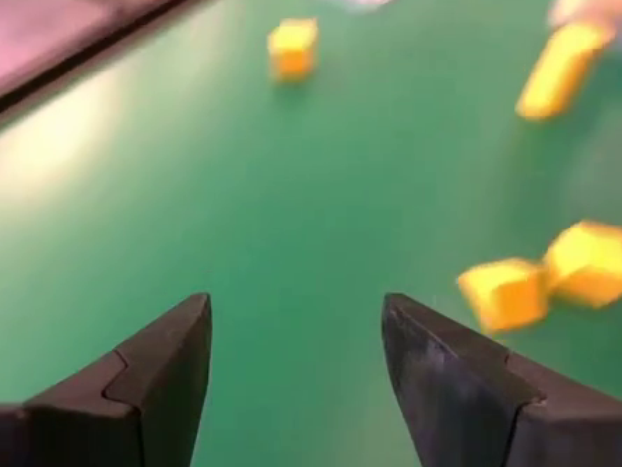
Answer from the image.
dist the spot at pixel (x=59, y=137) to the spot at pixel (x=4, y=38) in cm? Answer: approx. 219.7 cm
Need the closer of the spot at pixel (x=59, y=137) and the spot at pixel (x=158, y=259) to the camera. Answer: the spot at pixel (x=158, y=259)
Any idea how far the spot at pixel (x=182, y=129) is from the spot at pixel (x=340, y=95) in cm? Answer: approx. 13.4 cm
